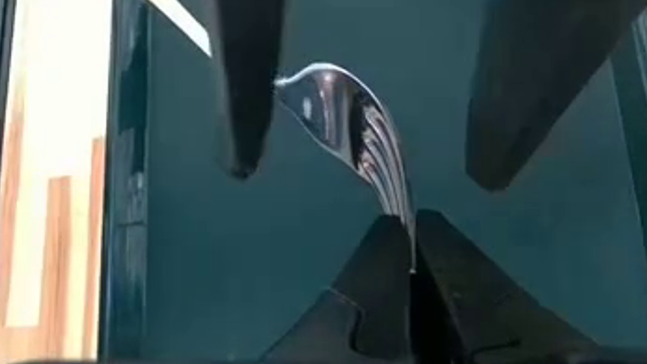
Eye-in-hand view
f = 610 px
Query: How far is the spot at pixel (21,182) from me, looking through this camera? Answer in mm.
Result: Roughly 487 millimetres.
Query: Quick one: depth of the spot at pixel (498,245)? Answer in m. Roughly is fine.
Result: It's 0.33 metres away.
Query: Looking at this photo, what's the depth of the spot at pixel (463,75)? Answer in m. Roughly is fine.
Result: 0.36 metres.
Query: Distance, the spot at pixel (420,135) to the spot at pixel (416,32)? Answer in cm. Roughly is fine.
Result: That's roughly 7 centimetres.
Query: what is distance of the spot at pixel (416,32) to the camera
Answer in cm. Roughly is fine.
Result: Close to 37 centimetres.
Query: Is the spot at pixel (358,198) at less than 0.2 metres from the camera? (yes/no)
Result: no
